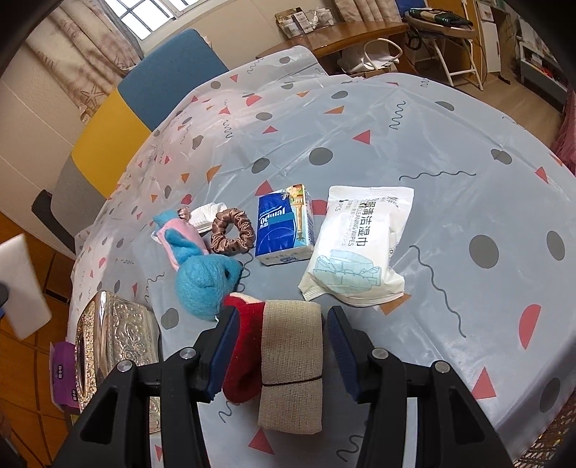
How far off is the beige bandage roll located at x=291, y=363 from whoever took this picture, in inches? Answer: 5.8 in
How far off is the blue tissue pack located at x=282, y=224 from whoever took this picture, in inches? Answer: 8.2 in
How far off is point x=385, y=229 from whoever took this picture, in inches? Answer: 6.0 in
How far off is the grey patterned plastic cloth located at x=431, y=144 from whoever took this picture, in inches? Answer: 7.7 in
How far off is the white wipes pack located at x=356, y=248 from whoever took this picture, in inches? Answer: 6.2 in
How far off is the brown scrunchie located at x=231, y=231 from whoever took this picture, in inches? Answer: 11.0 in
